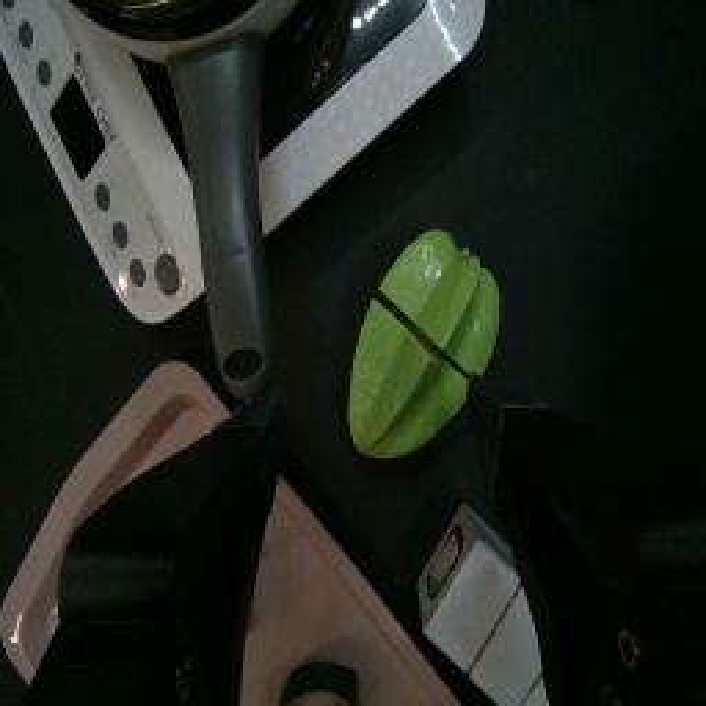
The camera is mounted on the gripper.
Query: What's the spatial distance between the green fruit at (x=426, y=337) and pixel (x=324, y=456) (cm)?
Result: 7.2 centimeters
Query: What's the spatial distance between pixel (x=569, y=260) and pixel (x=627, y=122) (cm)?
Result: 5.2 centimeters
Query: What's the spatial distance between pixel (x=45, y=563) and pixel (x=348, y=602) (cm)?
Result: 14.5 centimeters
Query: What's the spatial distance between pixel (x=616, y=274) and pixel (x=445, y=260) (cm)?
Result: 8.6 centimeters
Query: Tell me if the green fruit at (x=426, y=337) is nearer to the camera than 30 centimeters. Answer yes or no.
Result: yes
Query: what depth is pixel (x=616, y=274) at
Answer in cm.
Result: 19.0 centimeters
